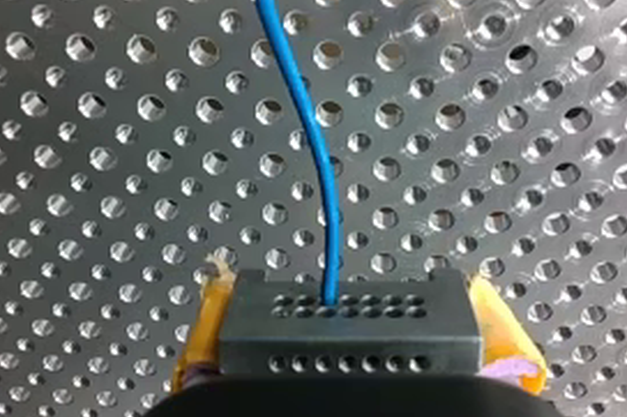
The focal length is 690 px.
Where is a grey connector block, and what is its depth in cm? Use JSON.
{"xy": [397, 330], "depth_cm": 11.5}
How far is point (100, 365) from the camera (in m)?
0.305
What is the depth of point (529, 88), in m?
0.222
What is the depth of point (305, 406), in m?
0.087
